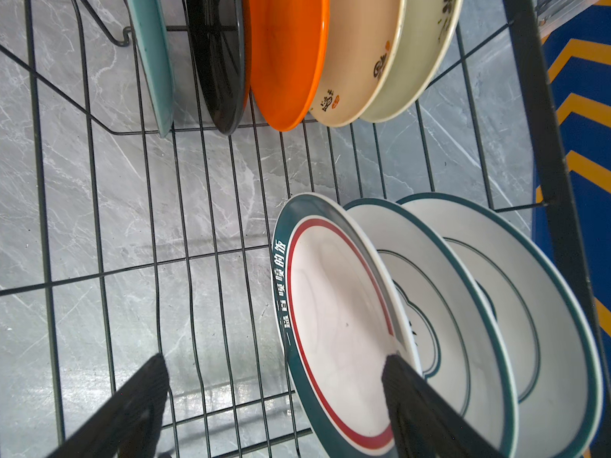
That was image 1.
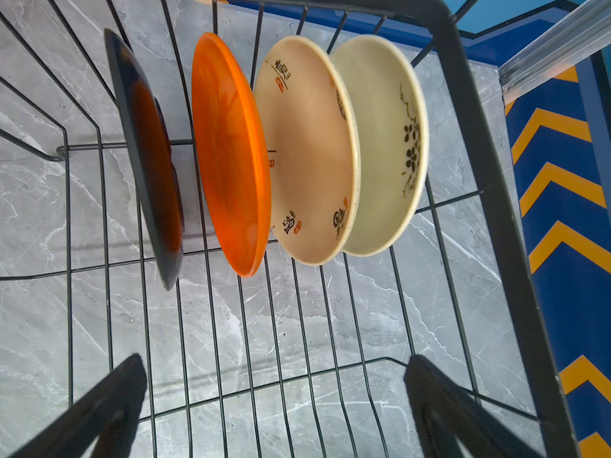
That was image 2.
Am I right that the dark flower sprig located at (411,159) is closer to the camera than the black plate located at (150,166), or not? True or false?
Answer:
false
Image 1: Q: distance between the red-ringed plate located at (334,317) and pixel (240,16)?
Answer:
19.5 cm
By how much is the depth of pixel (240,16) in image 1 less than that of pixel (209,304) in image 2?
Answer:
9.5 cm
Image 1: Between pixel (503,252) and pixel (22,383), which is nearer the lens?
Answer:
pixel (503,252)
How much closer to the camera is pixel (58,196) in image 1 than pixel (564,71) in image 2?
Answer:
17.9 cm
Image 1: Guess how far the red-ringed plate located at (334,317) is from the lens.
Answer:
19.9 cm
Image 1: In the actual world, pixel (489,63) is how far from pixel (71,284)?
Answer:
55.7 cm
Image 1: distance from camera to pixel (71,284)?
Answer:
22.1 cm
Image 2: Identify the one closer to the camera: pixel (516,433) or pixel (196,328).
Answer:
pixel (196,328)
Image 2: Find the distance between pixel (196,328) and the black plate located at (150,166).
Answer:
16.8 cm
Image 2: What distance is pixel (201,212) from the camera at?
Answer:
24.4 cm
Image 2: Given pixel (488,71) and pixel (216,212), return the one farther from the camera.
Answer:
pixel (488,71)
